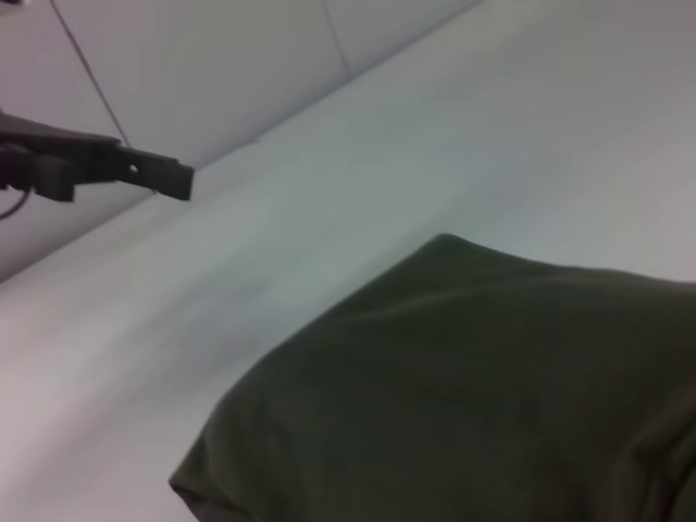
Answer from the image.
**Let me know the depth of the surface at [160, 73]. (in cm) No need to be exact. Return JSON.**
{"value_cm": 90}

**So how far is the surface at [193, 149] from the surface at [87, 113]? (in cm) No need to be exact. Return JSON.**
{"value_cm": 15}

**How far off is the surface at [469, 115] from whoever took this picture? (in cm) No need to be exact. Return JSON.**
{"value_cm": 72}

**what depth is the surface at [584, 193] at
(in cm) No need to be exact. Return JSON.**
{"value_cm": 48}

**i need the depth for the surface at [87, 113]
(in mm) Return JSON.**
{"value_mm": 850}

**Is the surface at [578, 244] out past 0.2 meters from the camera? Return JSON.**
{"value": true}

